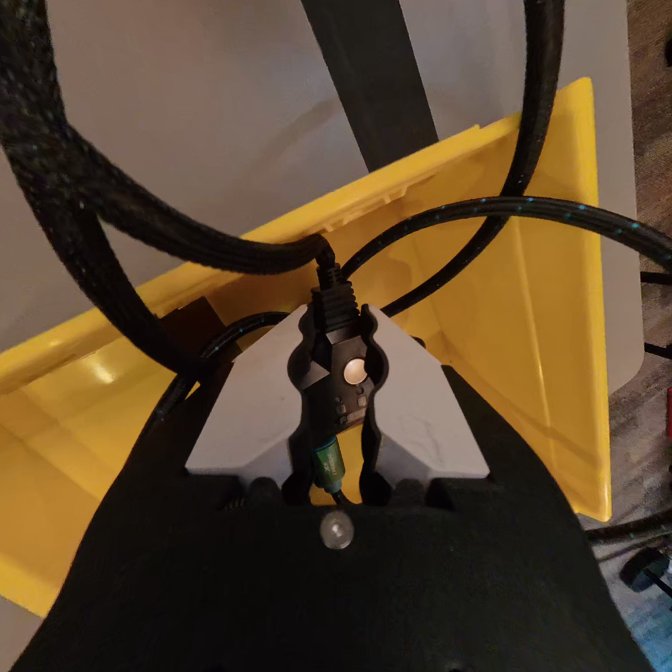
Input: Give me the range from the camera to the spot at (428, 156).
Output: About 0.075 m.
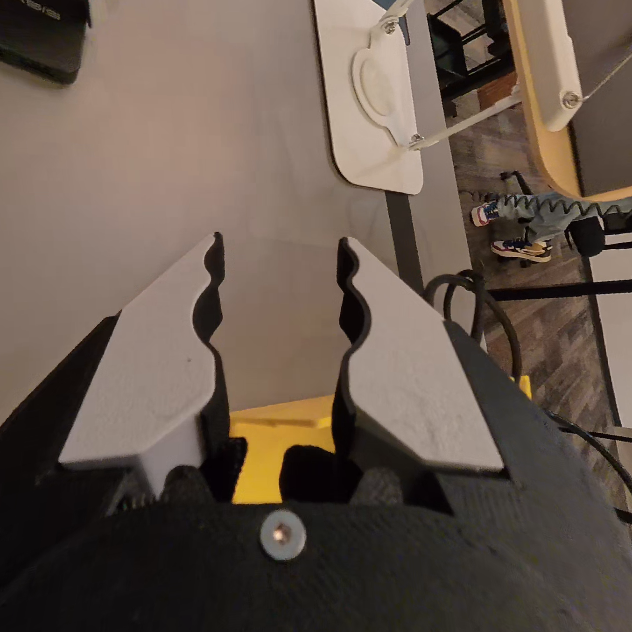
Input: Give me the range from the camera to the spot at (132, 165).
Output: About 0.219 m.
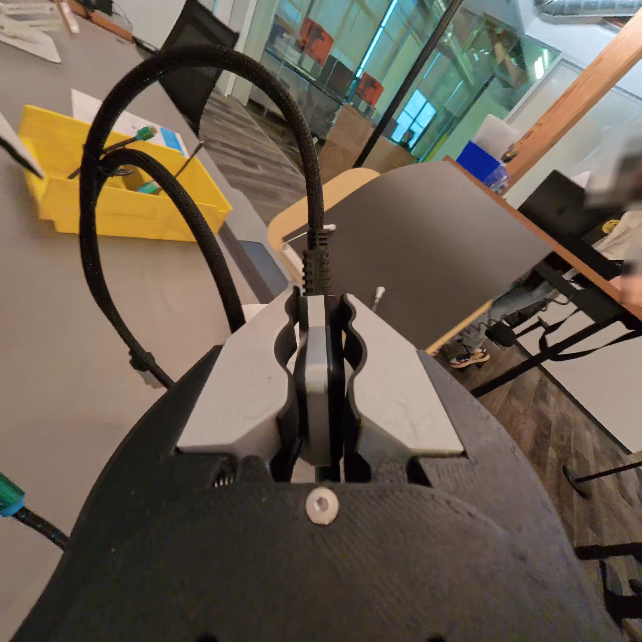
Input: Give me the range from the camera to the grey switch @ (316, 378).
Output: About 0.093 m.
